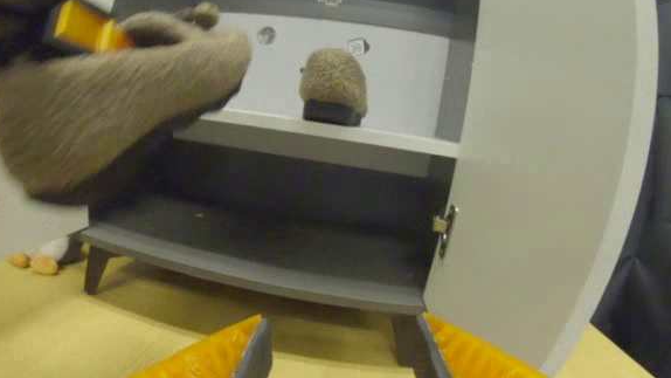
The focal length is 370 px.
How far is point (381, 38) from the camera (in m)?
0.627
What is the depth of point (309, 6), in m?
0.626
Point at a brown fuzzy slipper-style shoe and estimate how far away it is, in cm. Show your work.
Position in the image: (333, 83)
Endpoints: (299, 87), (365, 87)
Span in the image = 365 - 299 = 66 px
True span ~ 6.7 cm
Depth = focal length * true span / span in the image = 370 * 6.7 / 66 = 37.6 cm
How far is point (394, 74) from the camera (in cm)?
63.6
